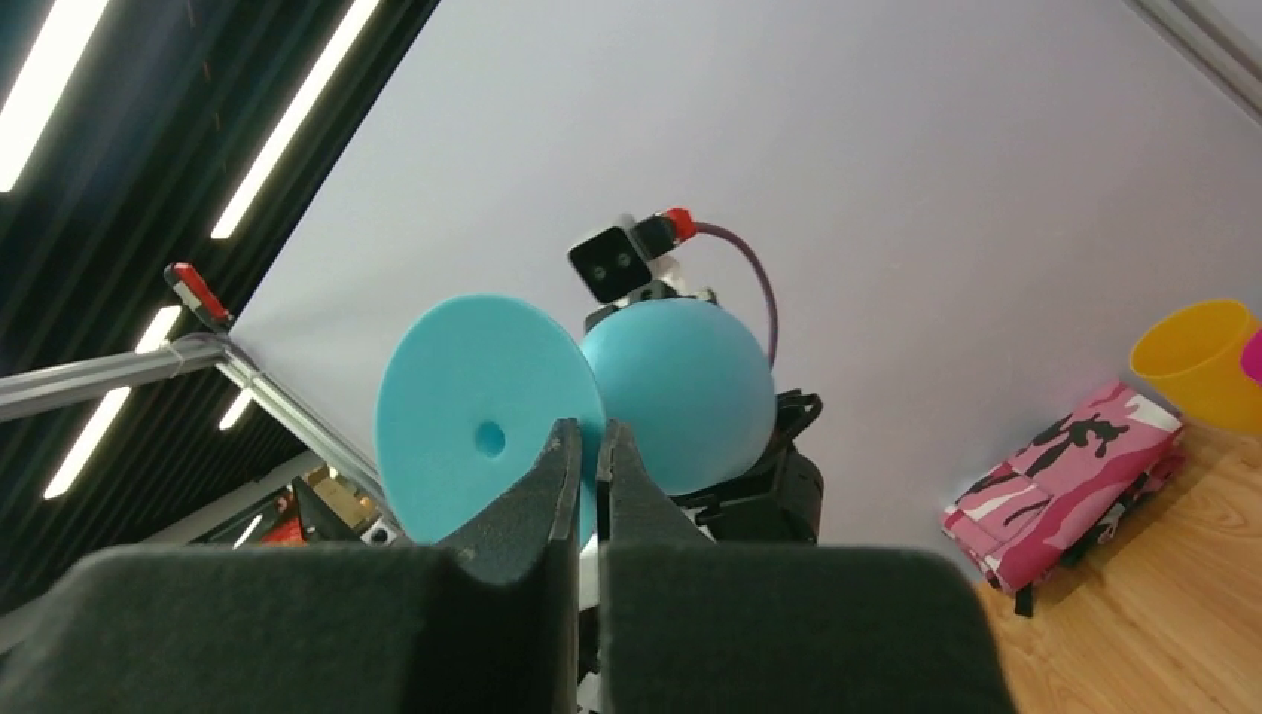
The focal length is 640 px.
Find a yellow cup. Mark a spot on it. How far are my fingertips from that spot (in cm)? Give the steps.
Where the fingertips would meet: pixel (599, 437), depth ≈ 14.9 cm
Yellow cup: pixel (1185, 357), depth ≈ 49.6 cm
Ahead = object depth − fingertip depth = 49.6 − 14.9 = 34.7 cm
Right of the fingertips ≈ 44.4 cm
Down from the fingertips ≈ -1.6 cm
Total distance = √(ahead² + right² + down²) = √(34.7² + 44.4² + (-1.6)²) = 56.4 cm
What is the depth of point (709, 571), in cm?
3.3
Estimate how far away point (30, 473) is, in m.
2.826
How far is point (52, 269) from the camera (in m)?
2.053
